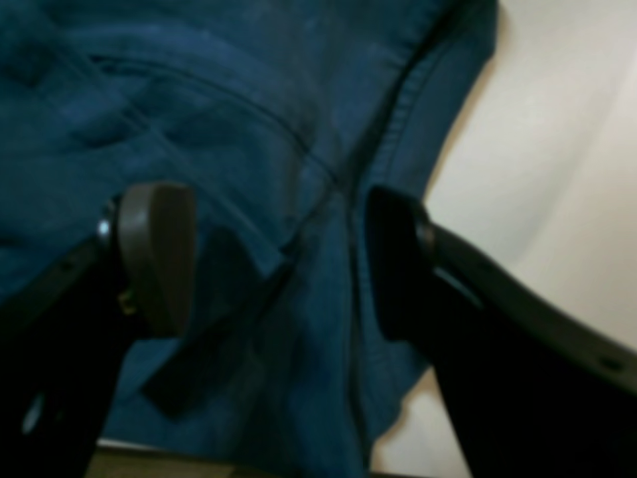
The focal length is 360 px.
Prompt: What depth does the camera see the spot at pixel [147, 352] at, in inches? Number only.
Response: 4

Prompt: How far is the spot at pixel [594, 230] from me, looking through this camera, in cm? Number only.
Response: 18

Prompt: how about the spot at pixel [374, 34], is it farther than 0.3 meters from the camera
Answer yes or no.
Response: no

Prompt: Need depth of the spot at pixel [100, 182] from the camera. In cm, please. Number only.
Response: 11

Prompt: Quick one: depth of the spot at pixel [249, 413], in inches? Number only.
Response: 5

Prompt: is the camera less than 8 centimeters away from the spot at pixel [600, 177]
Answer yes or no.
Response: no

